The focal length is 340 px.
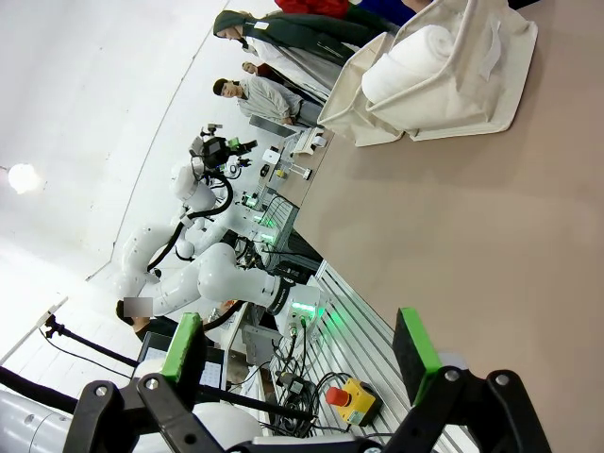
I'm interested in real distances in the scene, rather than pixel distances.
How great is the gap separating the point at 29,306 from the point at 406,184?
3.653 meters

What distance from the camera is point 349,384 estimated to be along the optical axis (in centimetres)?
66.9

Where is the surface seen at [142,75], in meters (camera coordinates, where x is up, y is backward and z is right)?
(2.076, -3.831, -2.102)

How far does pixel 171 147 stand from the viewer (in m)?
4.174

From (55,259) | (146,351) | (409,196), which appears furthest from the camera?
(55,259)

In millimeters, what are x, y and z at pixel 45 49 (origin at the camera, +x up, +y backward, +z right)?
(2564, -3269, -3577)

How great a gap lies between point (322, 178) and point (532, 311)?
3.077 feet

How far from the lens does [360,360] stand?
2.516 feet

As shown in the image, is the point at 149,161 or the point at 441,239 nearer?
the point at 441,239

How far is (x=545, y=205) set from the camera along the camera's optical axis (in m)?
0.305

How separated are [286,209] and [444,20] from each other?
1.913 meters

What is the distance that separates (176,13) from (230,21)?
8.888ft

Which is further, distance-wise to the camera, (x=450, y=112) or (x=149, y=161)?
(x=149, y=161)

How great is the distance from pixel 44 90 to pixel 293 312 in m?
4.760

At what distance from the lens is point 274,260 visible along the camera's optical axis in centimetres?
212.0

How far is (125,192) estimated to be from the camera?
4071 mm

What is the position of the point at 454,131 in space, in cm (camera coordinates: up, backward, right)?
(16.2, -49.0, 24.0)

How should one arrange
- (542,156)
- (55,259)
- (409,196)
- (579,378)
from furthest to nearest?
1. (55,259)
2. (409,196)
3. (542,156)
4. (579,378)

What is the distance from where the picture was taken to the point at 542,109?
1.115 ft

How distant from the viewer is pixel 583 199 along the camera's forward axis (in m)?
0.256

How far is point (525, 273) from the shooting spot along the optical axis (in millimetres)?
303

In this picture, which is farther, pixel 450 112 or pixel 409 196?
pixel 409 196

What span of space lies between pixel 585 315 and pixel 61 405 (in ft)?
2.145
